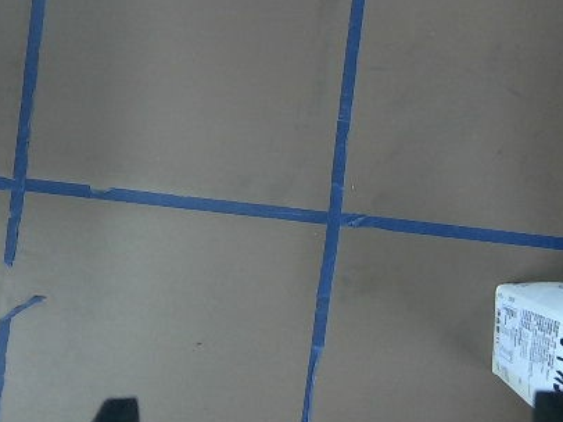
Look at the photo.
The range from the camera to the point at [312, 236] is 50 centimetres.
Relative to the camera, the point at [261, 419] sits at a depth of 51 centimetres.
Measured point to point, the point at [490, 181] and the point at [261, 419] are 26 centimetres apart.
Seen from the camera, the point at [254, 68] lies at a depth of 49 centimetres.
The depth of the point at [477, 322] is 51 centimetres.
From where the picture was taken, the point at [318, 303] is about 51 centimetres away.
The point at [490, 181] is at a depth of 50 centimetres.
